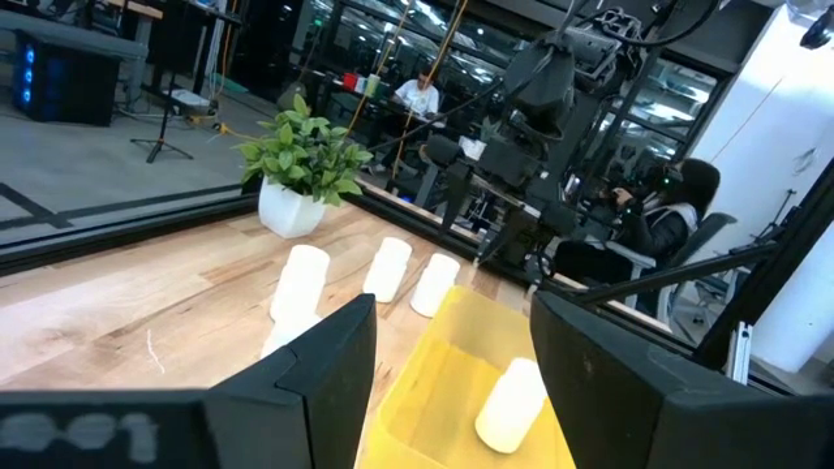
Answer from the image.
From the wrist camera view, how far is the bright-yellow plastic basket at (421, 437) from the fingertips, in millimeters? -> roughly 259 millimeters
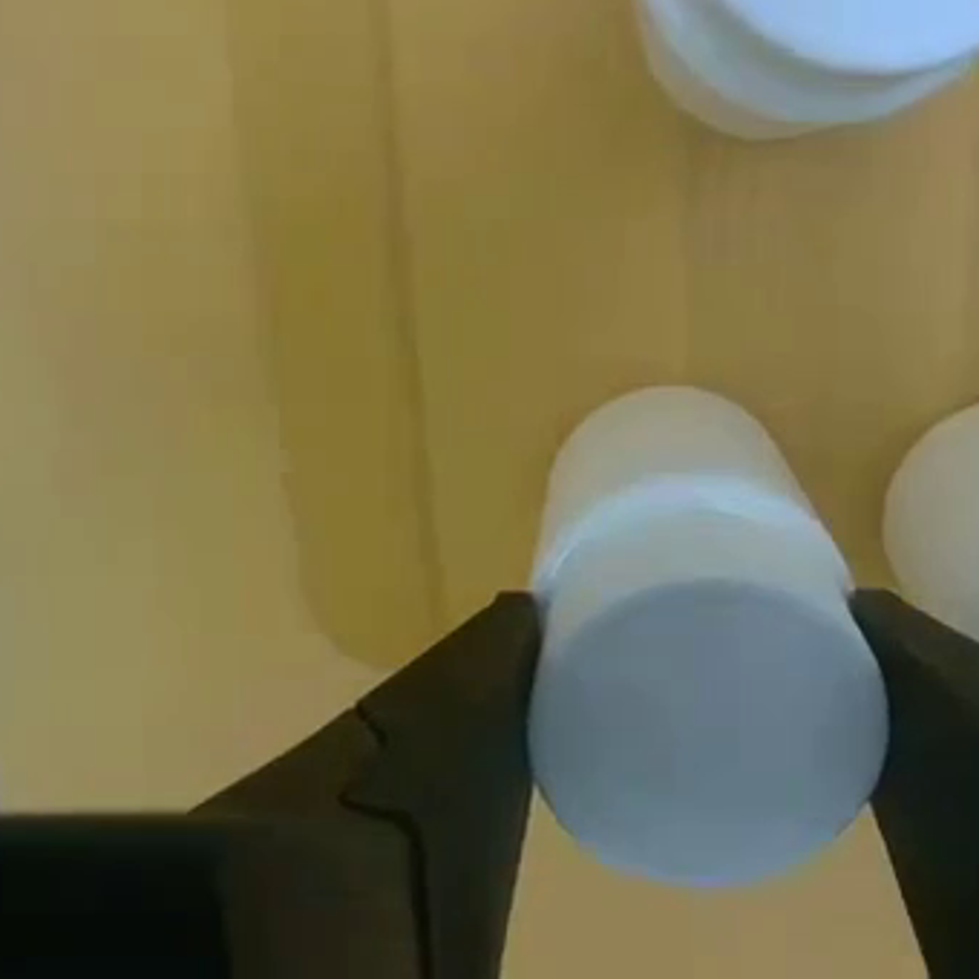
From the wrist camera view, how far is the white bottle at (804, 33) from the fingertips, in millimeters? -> roughly 64 millimeters
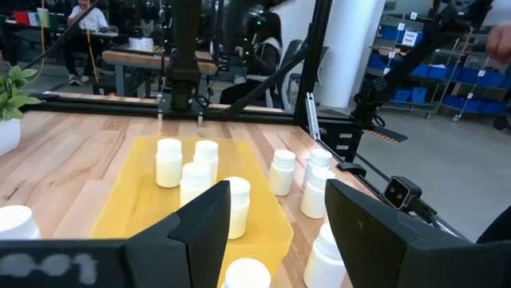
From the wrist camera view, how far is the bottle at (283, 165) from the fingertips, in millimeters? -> roughly 310 millimeters
